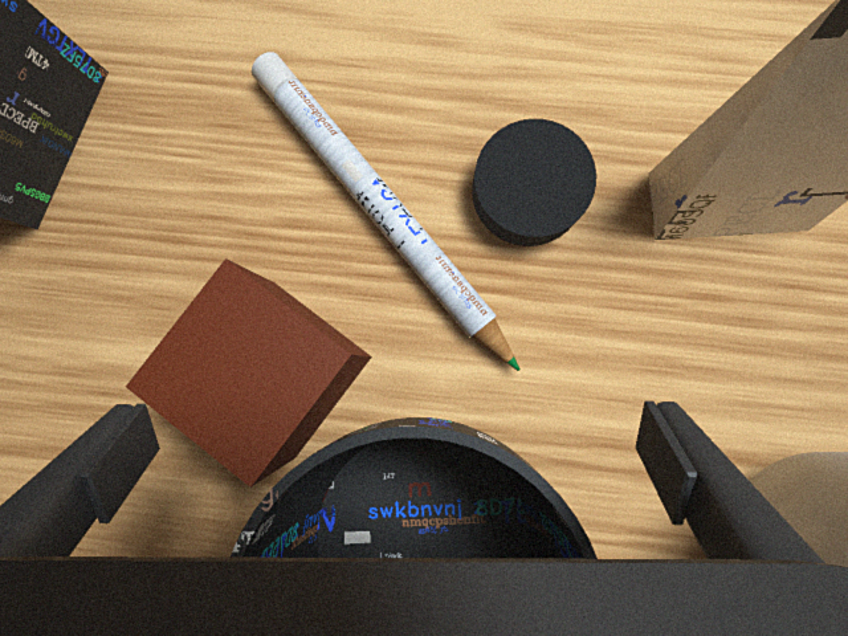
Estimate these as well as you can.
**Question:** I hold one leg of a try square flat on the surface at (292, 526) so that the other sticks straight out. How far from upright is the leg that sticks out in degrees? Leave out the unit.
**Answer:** 83

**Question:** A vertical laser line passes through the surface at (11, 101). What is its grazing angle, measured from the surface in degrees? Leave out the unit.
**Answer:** 0

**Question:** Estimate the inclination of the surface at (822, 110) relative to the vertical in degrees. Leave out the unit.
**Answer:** 14

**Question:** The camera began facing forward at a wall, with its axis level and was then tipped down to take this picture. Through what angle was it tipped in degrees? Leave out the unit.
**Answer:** 85

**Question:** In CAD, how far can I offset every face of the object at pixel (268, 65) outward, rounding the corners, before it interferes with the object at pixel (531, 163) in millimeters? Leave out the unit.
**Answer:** 19

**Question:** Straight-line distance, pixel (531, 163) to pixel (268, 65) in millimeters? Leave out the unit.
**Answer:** 101

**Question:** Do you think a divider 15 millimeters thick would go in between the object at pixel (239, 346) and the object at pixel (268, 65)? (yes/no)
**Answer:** yes

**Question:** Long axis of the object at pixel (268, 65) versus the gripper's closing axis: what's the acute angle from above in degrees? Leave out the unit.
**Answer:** 51

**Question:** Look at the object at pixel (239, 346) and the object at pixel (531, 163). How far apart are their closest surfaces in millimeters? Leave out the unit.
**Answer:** 63

